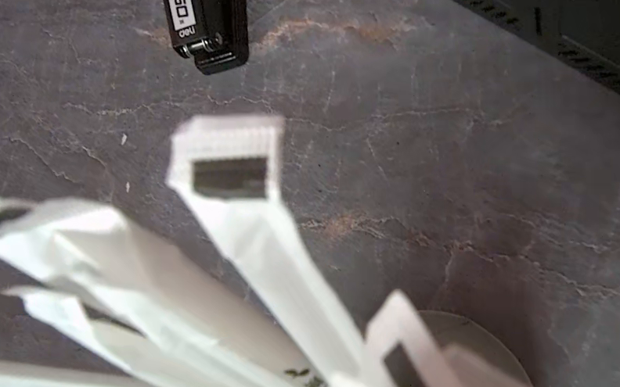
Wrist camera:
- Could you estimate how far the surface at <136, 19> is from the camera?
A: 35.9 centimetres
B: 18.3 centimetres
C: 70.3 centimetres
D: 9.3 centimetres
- A
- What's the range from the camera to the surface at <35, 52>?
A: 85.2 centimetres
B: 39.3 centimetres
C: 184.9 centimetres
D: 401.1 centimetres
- B
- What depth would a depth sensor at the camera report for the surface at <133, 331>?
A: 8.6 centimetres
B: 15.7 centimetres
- A
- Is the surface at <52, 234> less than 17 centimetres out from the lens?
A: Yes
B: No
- A
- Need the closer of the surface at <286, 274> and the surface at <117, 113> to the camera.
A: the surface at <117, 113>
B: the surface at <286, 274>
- B
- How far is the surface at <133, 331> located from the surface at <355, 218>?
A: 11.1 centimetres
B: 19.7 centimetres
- B
